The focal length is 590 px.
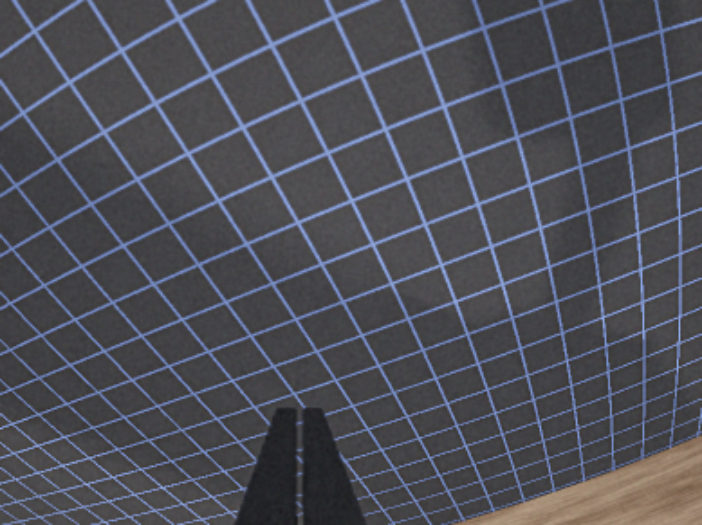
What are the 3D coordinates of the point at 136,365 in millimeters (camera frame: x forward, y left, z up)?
(160, 61, -29)

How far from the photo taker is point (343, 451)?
0.193 metres

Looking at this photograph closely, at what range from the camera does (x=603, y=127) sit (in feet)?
0.421

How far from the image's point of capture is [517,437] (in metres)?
0.198

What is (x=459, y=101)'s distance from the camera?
122 mm

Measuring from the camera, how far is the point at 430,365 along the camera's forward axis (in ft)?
0.559

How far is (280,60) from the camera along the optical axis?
0.113 m

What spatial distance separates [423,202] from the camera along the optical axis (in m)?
0.137

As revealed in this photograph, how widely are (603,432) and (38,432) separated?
203 millimetres

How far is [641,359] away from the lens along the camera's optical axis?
0.180 metres

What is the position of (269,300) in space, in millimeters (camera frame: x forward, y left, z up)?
(150, 21, -10)

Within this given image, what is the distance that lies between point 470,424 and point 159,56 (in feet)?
0.482

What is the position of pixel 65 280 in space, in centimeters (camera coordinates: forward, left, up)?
(14.0, 7.3, -0.4)

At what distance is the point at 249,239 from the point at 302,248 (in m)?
0.013

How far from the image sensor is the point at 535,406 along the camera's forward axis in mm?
188
